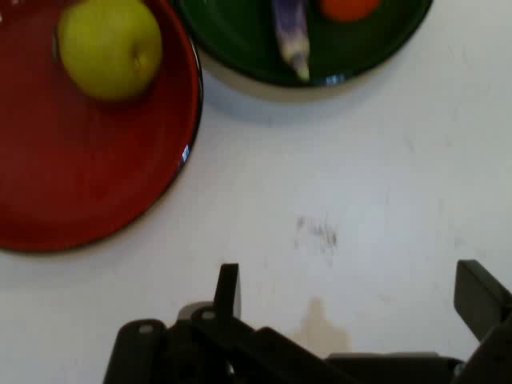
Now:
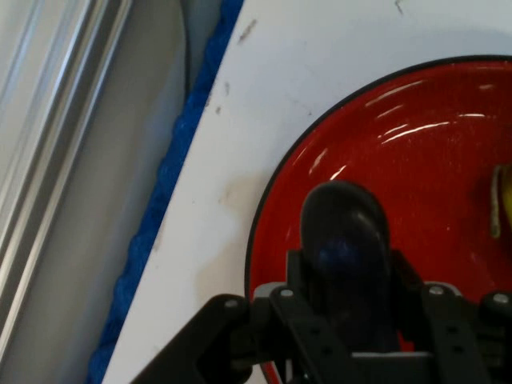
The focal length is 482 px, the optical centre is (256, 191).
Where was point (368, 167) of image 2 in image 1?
out of view
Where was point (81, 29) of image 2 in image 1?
out of view
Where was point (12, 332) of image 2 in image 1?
out of view
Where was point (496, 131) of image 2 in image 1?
[63, 10]
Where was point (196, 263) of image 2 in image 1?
out of view
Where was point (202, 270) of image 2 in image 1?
out of view
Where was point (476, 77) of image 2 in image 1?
out of view
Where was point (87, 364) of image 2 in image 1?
out of view
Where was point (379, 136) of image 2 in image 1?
out of view
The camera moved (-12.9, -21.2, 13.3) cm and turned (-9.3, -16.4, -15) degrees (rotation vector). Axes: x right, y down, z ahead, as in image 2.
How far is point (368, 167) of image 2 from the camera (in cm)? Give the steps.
Same point in image 1: out of view, so can't triangulate
Estimated depth ≈ 29.8 cm
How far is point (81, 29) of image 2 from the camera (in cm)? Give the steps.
Same point in image 1: out of view, so can't triangulate
Estimated depth ≈ 36.9 cm
